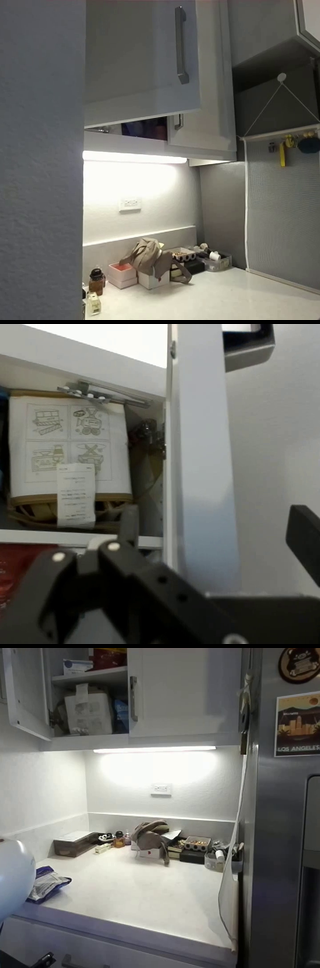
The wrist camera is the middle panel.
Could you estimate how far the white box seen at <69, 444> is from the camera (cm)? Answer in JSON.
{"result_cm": 50.5}

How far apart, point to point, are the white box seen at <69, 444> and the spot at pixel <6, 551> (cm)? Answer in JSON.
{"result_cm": 18.1}

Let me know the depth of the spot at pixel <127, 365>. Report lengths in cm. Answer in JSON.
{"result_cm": 53.3}

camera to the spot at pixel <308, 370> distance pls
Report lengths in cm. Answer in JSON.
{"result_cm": 43.4}

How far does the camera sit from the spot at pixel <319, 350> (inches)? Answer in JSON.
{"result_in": 16.5}

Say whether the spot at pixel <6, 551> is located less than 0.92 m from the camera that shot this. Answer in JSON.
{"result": true}

